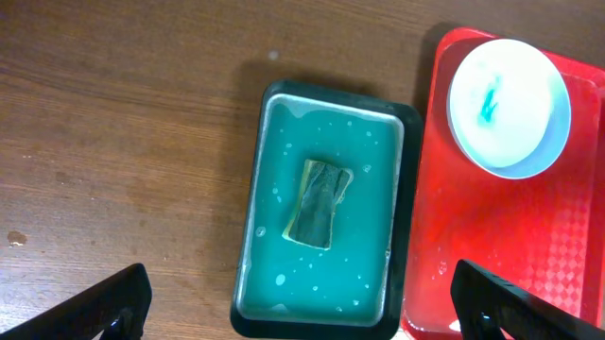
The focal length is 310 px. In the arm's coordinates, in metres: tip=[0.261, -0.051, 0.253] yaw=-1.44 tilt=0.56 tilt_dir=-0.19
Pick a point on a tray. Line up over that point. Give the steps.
Tray: at (492, 237)
Going straight down, the gripper lands at: (259, 216)
Offset right in the image: about 0.310 m
Offset up in the image: about -0.030 m
Image right, in the arm's axes = (cos(yaw), sin(yaw)) = (cos(-1.44), sin(-1.44)) = (0.130, -0.991)
Image up, in the arm's axes = (-sin(yaw), cos(yaw)) = (0.991, 0.130)
Move = offset right * image right + offset up * image up = 0.310 * (0.130, -0.991) + (-0.030) * (0.991, 0.130) = (0.011, -0.311) m
Target = tip + move = (0.261, -0.051) + (0.011, -0.311) = (0.272, -0.362) m
Distance to move = sqrt(0.011^2 + (-0.311)^2) = 0.311 m
Lined up before the move (within 0.02 m)? 0.311 >= 0.02, so no
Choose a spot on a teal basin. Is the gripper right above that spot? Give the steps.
Teal basin: at (408, 190)
Going straight down, the gripper lands at: (259, 216)
Offset right in the image: about 0.177 m
Offset up in the image: about 0.032 m
Image right, in the arm's axes = (cos(yaw), sin(yaw)) = (cos(-1.44), sin(-1.44)) = (0.130, -0.991)
Image up, in the arm's axes = (-sin(yaw), cos(yaw)) = (0.991, 0.130)
Move = offset right * image right + offset up * image up = 0.177 * (0.130, -0.991) + 0.032 * (0.991, 0.130) = (0.055, -0.171) m
Target = tip + move = (0.261, -0.051) + (0.055, -0.171) = (0.316, -0.222) m
Distance to move = sqrt(0.055^2 + (-0.171)^2) = 0.180 m
Lined up (within 0.02 m)? 0.180 >= 0.02, so no
